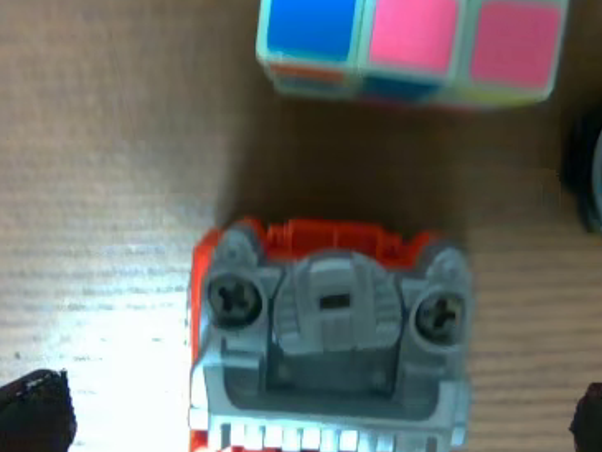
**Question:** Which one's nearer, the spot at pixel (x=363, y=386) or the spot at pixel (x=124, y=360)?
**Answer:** spot at pixel (x=363, y=386)

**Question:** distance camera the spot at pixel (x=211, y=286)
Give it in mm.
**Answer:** 103

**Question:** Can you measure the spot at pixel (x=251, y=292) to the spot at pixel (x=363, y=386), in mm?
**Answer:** 28

